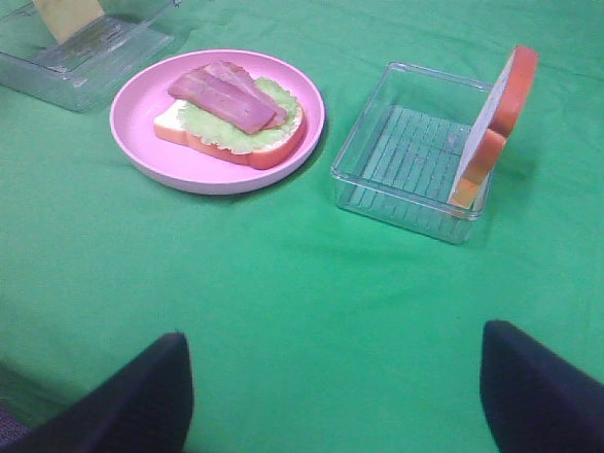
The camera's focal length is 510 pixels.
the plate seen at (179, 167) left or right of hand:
left
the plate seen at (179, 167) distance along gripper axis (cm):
37.9
